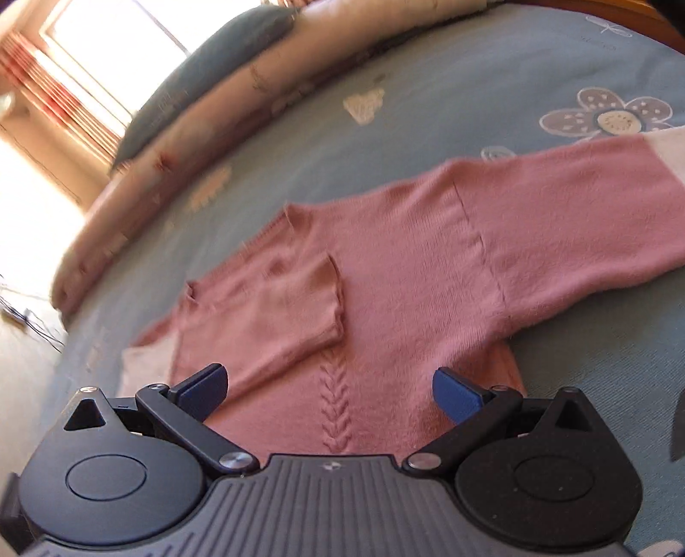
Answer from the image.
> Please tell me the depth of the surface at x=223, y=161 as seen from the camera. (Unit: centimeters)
The surface at x=223, y=161 has a depth from the camera of 70.6 centimeters.
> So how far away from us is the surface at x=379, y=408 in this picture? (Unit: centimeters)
From where the picture was taken, the surface at x=379, y=408 is about 16.7 centimeters away.
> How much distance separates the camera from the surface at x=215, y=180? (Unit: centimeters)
Relative to the camera, the surface at x=215, y=180 sits at a depth of 63.8 centimeters.
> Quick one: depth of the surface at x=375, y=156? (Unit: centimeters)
In this image, the depth of the surface at x=375, y=156 is roughly 32.3 centimeters.
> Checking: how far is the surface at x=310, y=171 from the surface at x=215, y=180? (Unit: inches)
Between the surface at x=310, y=171 and the surface at x=215, y=180, the distance is 13.7 inches.
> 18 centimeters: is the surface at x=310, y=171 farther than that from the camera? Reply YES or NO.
YES
